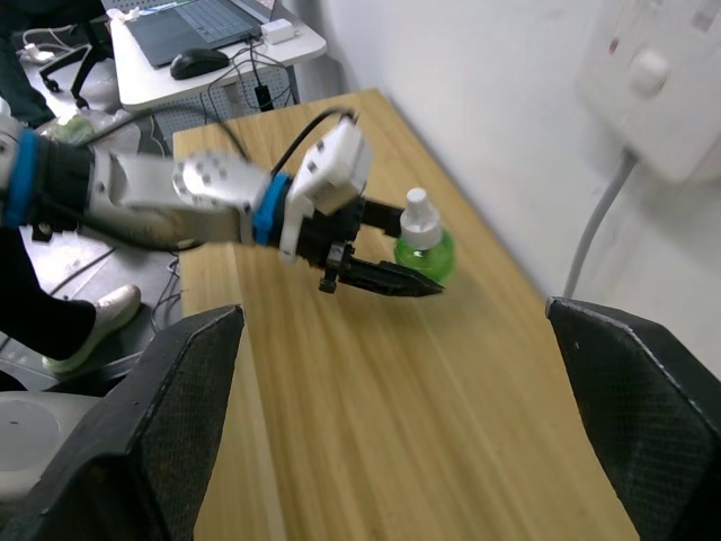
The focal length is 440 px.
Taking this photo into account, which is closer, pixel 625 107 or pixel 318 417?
pixel 625 107

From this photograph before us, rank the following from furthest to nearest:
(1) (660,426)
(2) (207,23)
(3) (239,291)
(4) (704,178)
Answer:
(2) (207,23), (3) (239,291), (4) (704,178), (1) (660,426)

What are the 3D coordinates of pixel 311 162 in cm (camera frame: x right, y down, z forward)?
(-3.2, -7.2, 29.4)

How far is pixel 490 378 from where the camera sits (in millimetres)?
338

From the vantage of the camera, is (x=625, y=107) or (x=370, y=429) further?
(x=370, y=429)

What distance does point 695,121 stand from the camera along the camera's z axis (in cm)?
18.1

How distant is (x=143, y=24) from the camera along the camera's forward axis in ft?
3.045

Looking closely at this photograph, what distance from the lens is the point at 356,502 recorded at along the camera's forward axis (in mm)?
284

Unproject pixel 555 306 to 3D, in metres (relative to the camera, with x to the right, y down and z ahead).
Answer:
(0.045, 0.008, 0.101)

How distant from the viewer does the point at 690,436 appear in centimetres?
6.1

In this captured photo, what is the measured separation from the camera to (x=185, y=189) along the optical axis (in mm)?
303

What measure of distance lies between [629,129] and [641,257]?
0.392 ft

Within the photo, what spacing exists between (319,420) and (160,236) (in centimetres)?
17.4

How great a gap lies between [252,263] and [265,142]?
22.9 centimetres

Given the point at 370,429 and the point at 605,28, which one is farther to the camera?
the point at 370,429

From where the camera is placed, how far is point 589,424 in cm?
8.6

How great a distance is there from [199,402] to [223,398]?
16 millimetres

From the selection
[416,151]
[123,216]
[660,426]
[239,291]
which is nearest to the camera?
[660,426]

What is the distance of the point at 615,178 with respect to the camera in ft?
0.832

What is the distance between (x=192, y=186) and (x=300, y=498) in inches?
8.75

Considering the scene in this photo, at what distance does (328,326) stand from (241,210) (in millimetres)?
126

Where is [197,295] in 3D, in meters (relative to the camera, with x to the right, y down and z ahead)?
(-0.150, 0.023, 0.408)

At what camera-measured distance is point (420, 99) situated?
0.592 metres
